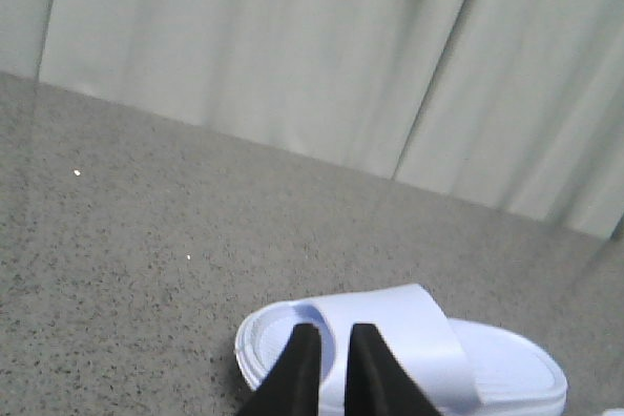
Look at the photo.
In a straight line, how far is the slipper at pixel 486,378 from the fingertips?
It's 25.4cm.

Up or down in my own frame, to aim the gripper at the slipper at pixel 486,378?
You'd move down.

